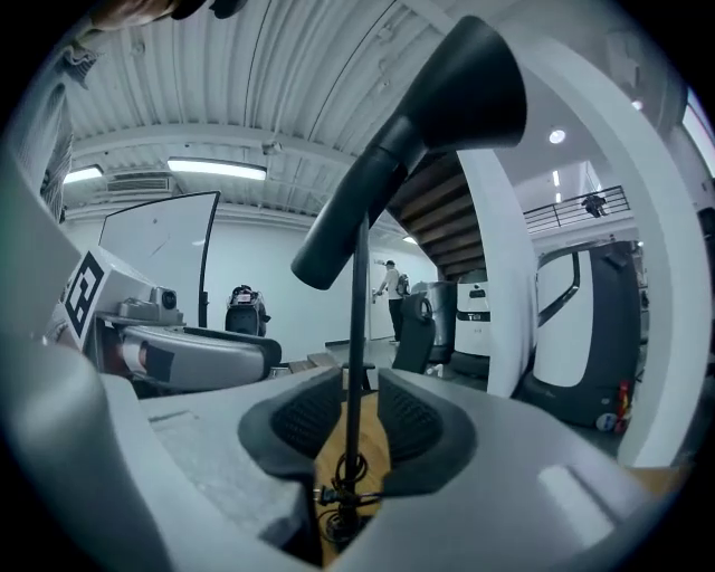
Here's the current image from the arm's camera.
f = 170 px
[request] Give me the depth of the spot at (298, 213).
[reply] About 3.14 m.
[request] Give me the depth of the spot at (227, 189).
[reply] About 2.11 m.
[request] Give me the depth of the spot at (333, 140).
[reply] About 1.57 m.
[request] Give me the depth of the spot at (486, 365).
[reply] About 1.25 m.
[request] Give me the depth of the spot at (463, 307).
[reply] About 1.59 m.
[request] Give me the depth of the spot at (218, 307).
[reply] About 2.31 m.
